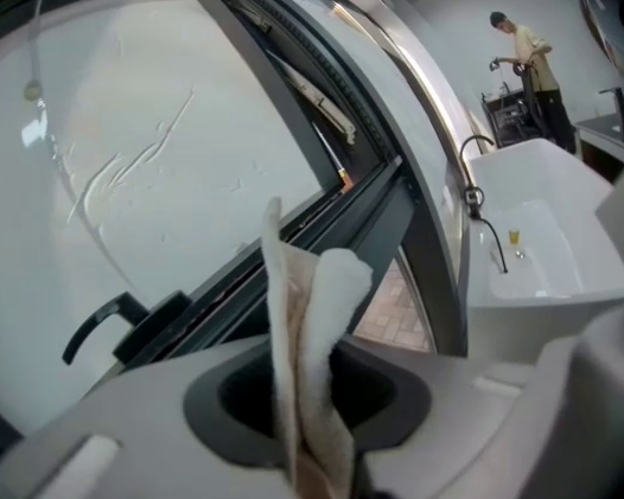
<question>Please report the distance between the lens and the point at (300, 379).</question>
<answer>About 8.8 centimetres</answer>
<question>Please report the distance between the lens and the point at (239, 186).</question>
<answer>About 22.7 centimetres</answer>
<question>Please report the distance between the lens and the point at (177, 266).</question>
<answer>About 16.5 centimetres</answer>
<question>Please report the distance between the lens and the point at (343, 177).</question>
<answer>About 33.9 centimetres</answer>
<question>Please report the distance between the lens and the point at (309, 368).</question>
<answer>About 8.9 centimetres</answer>
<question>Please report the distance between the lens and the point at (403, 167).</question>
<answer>About 28.3 centimetres</answer>
